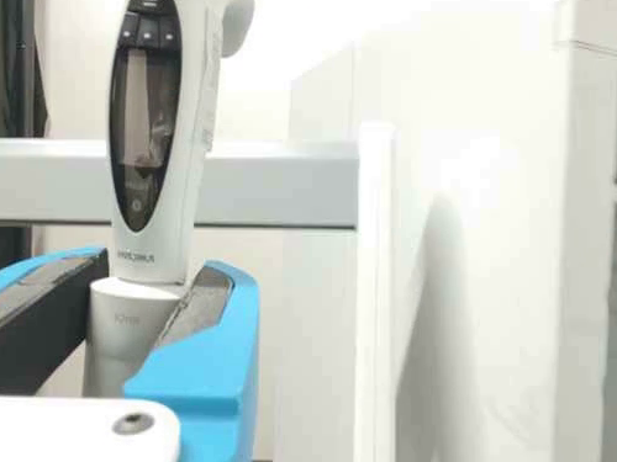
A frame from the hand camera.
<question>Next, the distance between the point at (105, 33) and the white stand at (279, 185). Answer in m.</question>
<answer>Approx. 1.030 m</answer>
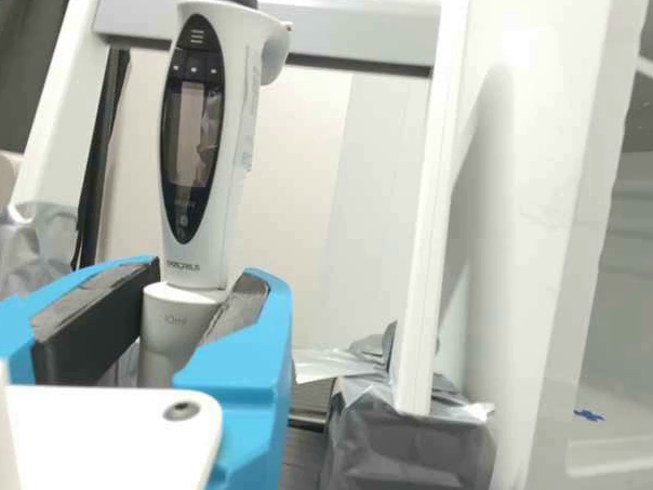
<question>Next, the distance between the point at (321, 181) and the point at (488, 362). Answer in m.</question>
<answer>Approx. 0.820 m</answer>
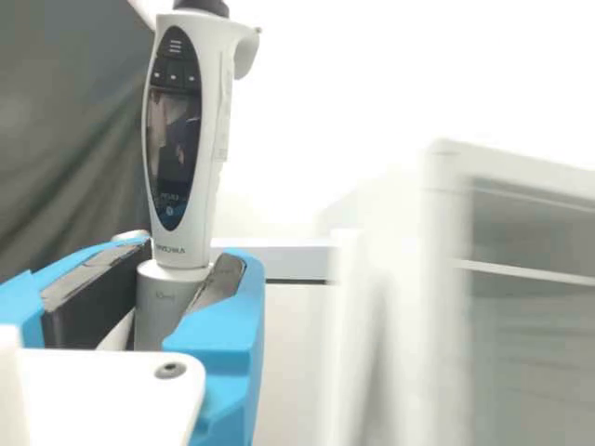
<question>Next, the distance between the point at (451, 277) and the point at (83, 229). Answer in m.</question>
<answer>Approx. 1.116 m</answer>
